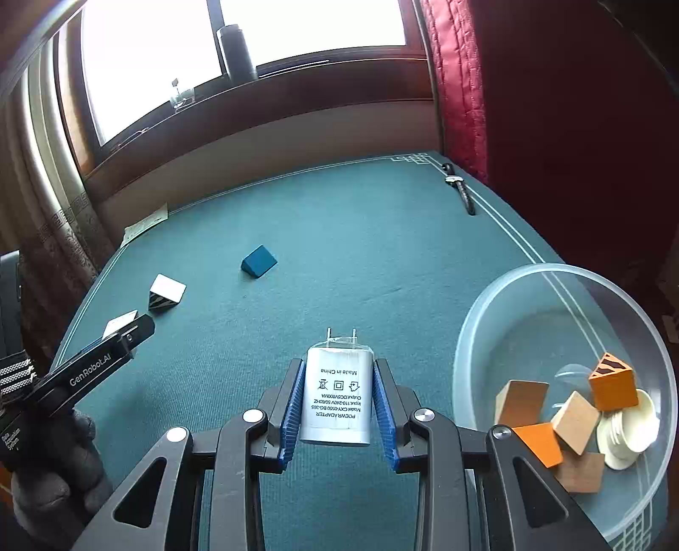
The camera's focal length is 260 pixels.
Let me know the depth of the white power adapter at (337, 396).
0.102 metres
How far from the camera would you say the spot at pixel (340, 496) is?
0.123 metres
Estimate how far from the lens the wristwatch at (460, 193) is.
0.318 metres
Estimate depth: the blue wedge at (259, 261).
0.277 metres
the spot at pixel (261, 377) further than 0.08 metres from cam
yes
